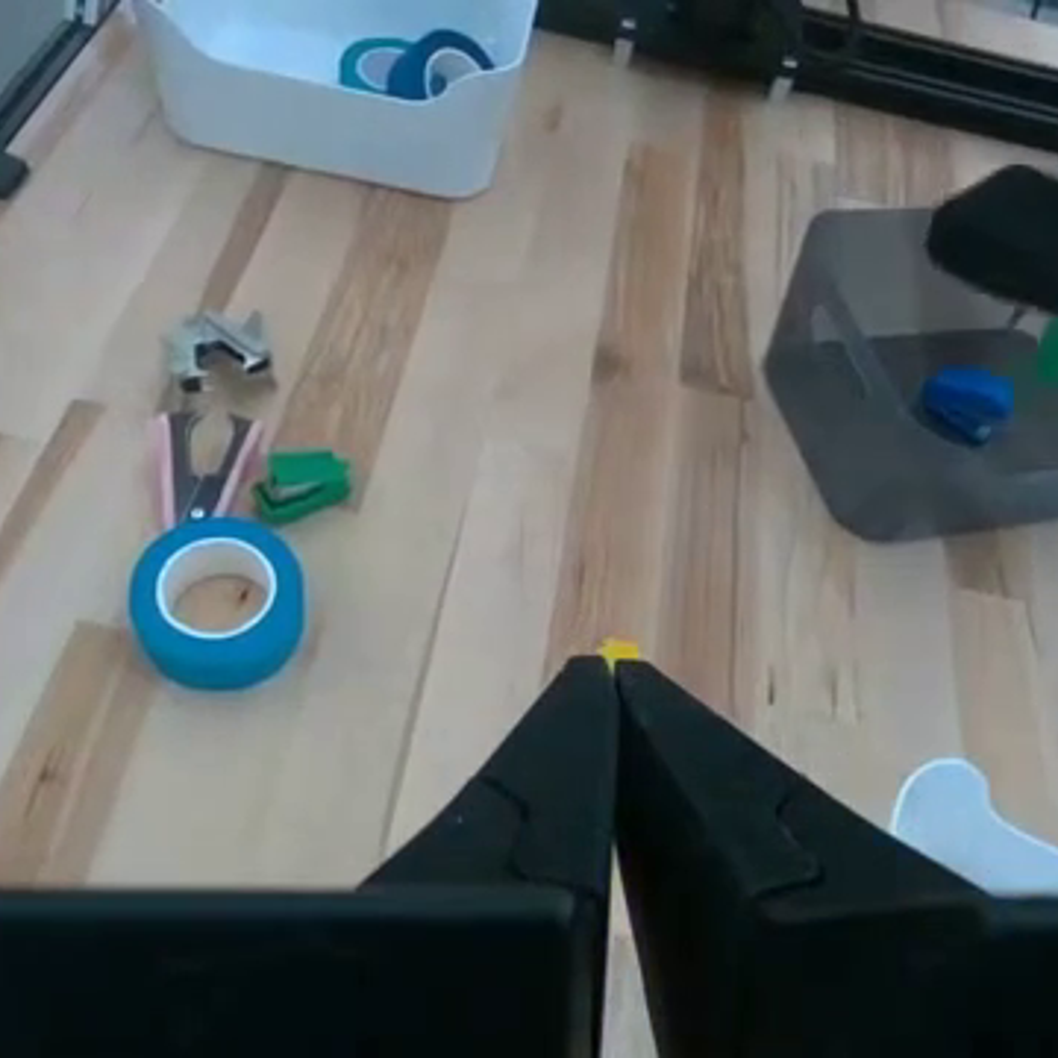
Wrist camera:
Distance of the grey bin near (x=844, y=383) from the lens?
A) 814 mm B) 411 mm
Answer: B
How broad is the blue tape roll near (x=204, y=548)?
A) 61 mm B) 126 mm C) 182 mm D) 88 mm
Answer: A
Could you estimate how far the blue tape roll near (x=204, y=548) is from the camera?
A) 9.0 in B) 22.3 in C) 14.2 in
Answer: C
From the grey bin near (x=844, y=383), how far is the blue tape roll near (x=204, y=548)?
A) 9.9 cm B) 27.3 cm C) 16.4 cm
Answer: B
